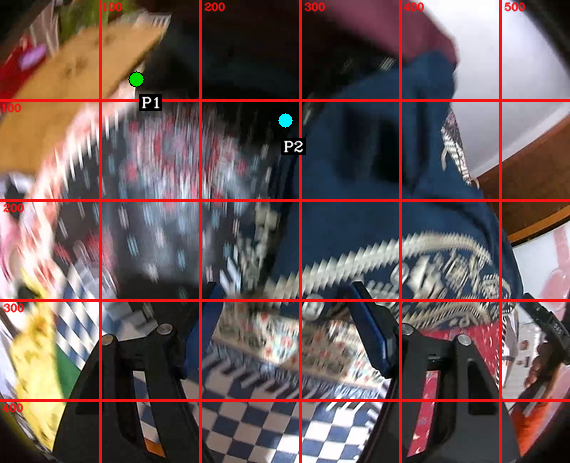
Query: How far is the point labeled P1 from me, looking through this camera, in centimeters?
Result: Approximately 12.7 cm.
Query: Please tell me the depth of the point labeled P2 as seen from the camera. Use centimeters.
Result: Around 18.8 cm.
